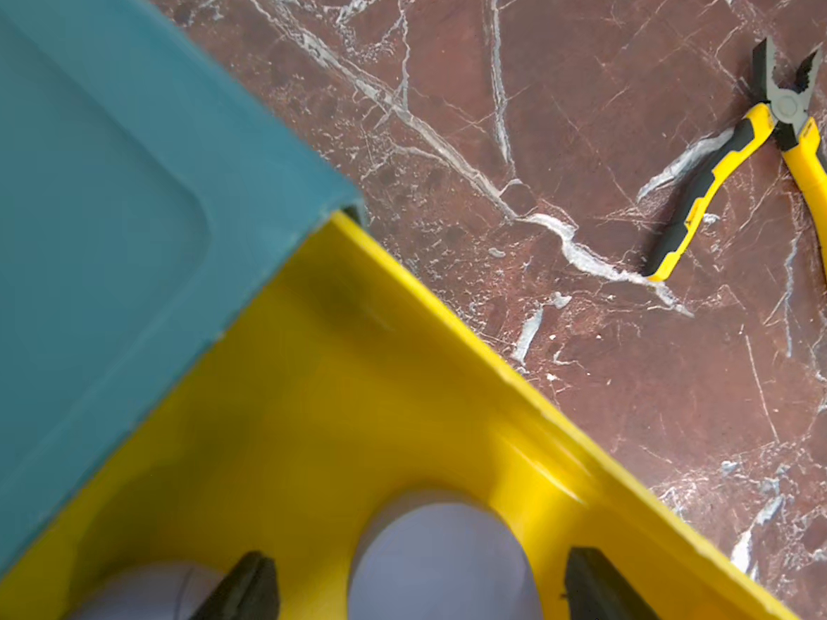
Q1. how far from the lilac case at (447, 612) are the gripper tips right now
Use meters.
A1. 0.009

